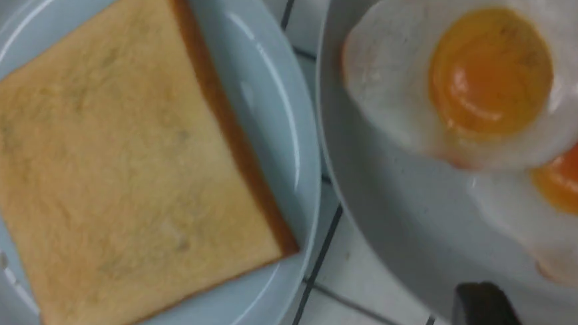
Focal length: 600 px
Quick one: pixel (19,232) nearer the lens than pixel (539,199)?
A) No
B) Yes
A)
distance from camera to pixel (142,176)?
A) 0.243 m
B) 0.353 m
A)
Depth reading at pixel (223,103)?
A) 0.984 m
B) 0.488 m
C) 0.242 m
C)
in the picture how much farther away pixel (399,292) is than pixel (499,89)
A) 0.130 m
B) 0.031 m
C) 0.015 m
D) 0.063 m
B)
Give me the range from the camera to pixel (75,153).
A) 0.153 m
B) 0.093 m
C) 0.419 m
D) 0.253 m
D)
